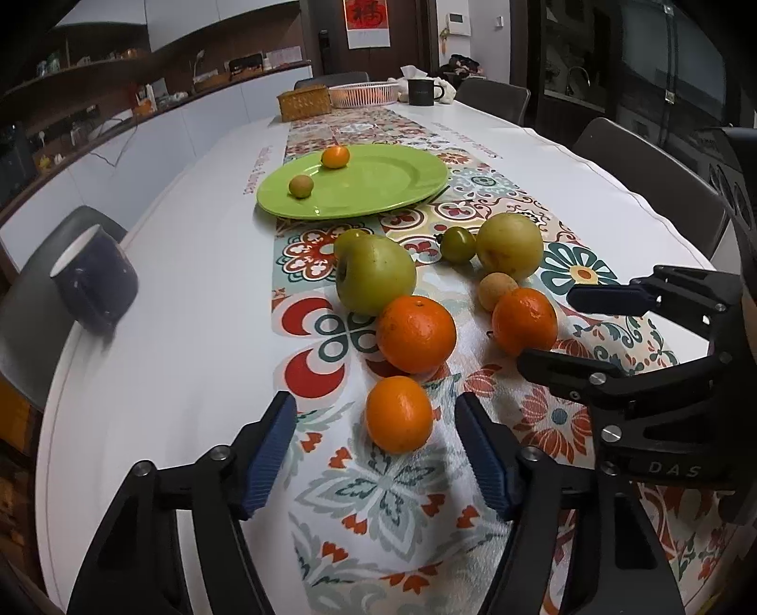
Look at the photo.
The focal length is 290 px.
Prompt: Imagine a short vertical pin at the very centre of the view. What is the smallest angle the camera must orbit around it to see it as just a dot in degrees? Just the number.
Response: 42

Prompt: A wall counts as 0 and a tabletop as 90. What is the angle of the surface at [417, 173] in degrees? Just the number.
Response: 68

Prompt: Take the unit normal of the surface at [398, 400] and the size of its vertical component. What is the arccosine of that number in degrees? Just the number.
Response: 4

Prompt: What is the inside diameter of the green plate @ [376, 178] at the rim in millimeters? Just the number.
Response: 193

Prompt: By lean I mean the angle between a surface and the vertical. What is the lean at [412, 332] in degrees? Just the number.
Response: 62

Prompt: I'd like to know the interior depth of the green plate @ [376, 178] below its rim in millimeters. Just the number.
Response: 16

